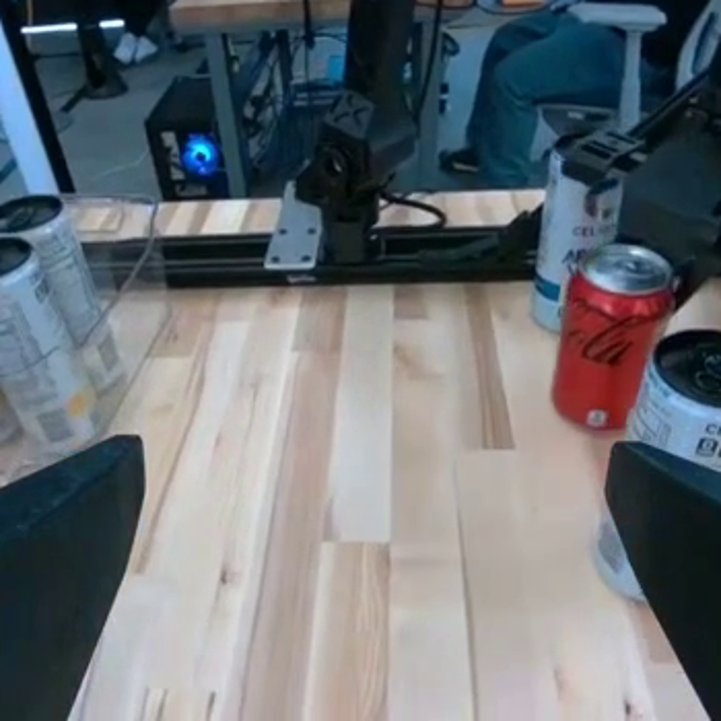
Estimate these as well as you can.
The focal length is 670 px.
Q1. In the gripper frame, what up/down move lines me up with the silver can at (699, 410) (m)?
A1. Shift 0.065 m down.

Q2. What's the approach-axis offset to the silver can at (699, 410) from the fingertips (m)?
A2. Roughly 0.167 m.

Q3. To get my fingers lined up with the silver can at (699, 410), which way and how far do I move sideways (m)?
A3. Roughly 0.154 m right.

